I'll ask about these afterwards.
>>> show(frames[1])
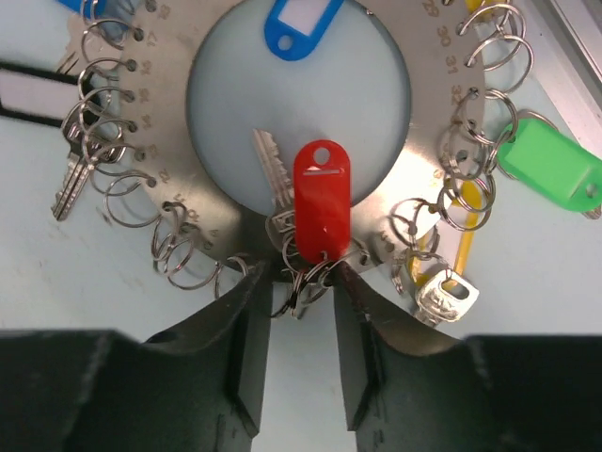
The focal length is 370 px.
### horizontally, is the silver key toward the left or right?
right

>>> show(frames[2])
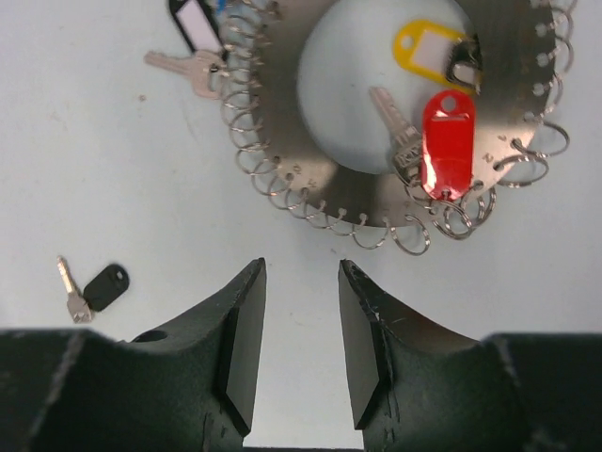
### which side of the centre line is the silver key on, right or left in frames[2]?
left

